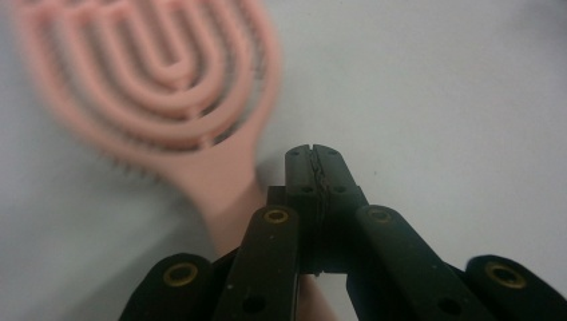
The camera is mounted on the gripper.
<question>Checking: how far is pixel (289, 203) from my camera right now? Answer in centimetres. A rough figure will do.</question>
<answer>approximately 8 cm</answer>
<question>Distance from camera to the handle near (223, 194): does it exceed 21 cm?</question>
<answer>no</answer>
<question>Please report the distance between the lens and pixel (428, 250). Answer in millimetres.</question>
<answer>approximately 60 mm</answer>
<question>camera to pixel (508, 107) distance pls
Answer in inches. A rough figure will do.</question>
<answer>approximately 7 in</answer>
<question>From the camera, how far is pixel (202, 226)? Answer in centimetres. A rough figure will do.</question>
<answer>approximately 11 cm</answer>
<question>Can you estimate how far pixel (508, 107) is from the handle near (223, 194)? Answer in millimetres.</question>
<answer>approximately 173 mm</answer>
